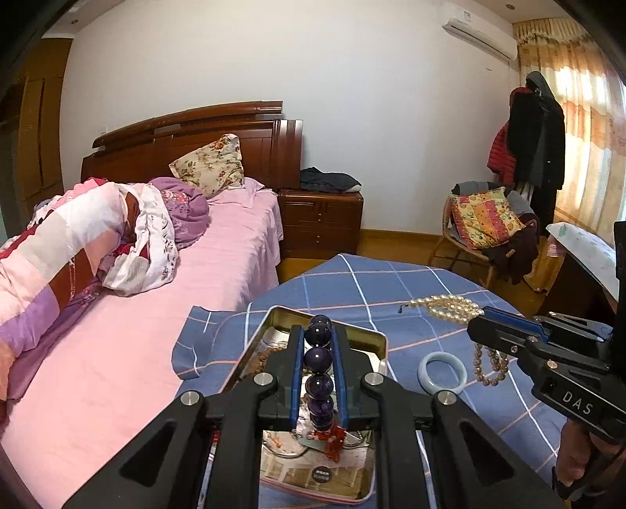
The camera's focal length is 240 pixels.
Distance from the point at x=470, y=169 to the point at x=371, y=454?
[A] 13.3 ft
[B] 23.3 ft
[C] 7.6 ft
[D] 40.9 ft
-> [C]
Which has the larger distance to the camera, the point at x=427, y=133 or the point at x=207, y=176?
[A] the point at x=427, y=133
[B] the point at x=207, y=176
-> [A]
Where along the depth axis is the point at x=203, y=264, counting from the camera?
[A] 1.2 ft
[B] 2.4 ft
-> [B]
From the viewpoint of this shot, is the point at x=371, y=454 under 0.9 ft away?
[A] No
[B] Yes
-> [B]
Estimate depth: the point at x=334, y=197.
[A] 8.6 ft
[B] 4.8 ft
-> [B]
